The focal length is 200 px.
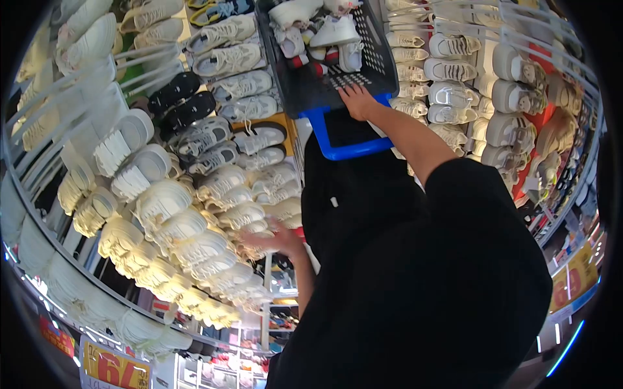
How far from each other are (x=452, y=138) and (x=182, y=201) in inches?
38.35

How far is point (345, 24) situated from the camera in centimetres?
53.4

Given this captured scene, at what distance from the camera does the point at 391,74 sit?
546mm

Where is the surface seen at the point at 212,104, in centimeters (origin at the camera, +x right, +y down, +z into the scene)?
(-31.3, -26.3, 58.2)

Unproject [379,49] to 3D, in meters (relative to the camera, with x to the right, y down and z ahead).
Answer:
(0.257, -0.469, 0.554)

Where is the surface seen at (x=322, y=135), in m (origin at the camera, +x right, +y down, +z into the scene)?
(0.043, -0.124, 0.512)

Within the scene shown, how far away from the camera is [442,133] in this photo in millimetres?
663

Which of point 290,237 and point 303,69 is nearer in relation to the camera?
point 290,237

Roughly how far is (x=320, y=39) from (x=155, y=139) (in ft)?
2.276

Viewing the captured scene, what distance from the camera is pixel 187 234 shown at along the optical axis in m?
0.479

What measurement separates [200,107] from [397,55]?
0.991 metres

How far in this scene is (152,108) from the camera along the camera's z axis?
47.7cm

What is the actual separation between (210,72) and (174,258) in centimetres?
63.5

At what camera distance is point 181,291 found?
1.880 feet

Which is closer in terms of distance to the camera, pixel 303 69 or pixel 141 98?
pixel 141 98

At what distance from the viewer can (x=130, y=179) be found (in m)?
0.331

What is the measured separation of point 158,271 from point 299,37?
1015mm

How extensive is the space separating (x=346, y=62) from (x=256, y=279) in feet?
3.151

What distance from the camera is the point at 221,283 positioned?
648 millimetres

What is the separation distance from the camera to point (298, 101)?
0.634 m
